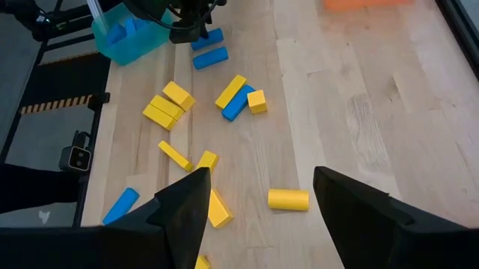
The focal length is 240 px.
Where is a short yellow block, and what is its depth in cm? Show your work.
Pixel: (174, 90)
Opposite edges: (166, 85), (191, 105)
Apparent size = √((191 − 166)² + (105 − 85)²) = 32 px
Actual size ≈ 6.8 cm
Depth = focal length × actual size ÷ apparent size = 240 × 6.8 ÷ 32 = 51.0 cm
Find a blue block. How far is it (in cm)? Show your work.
Pixel: (236, 104)
Opposite edges: (226, 117), (251, 87)
Apparent size = √((251 − 226)² + (117 − 87)²) = 39 px
Actual size ≈ 7.6 cm
Depth = focal length × actual size ÷ apparent size = 240 × 7.6 ÷ 39 = 46.8 cm
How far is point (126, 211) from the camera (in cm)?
44.1
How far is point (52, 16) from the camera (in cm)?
70.2
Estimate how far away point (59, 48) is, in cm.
210.2
